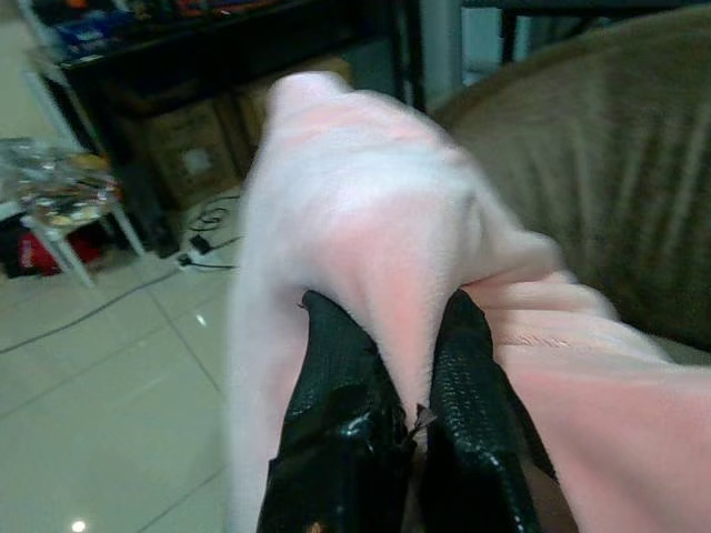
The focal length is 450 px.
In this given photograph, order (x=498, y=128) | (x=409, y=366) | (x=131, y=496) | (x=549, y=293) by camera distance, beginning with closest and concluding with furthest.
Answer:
(x=409, y=366) < (x=549, y=293) < (x=498, y=128) < (x=131, y=496)

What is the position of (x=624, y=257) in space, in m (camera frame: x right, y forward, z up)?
(0.340, 0.572, 0.008)

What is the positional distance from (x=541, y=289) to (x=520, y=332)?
23 mm

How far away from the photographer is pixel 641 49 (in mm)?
537

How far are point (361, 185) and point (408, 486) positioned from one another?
0.05 m

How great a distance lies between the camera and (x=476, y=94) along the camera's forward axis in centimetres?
58.7

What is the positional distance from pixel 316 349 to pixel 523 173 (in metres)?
0.55

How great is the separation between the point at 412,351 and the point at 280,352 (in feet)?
0.19

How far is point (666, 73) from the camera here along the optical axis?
1.706 ft

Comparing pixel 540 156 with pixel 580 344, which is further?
pixel 540 156

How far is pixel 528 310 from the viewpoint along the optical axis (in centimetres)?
12.4

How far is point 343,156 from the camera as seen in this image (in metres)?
0.12

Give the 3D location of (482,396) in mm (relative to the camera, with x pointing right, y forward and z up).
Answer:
(17, 60, -18)

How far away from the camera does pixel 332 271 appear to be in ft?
0.25

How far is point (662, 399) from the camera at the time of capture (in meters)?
0.08

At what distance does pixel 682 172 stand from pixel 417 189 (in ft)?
1.90

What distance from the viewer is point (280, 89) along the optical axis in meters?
0.21

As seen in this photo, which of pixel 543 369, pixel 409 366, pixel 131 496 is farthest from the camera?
pixel 131 496

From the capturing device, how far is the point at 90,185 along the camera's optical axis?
1.42m

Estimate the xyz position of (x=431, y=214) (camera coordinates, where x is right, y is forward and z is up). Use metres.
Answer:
(0.012, 0.074, 0.008)

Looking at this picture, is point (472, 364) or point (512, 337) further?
point (512, 337)

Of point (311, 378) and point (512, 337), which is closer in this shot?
point (311, 378)

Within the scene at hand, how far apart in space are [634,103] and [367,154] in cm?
55.6
